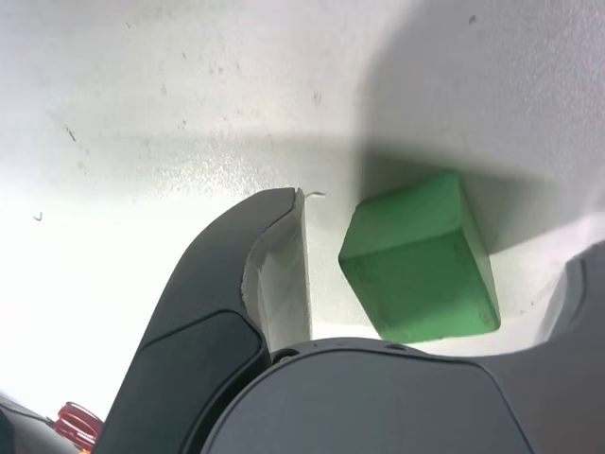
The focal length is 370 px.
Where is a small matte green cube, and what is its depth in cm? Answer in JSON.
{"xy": [422, 256], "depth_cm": 10.5}
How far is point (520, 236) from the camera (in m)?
0.137
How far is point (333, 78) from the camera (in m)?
0.128
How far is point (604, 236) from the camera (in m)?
0.127
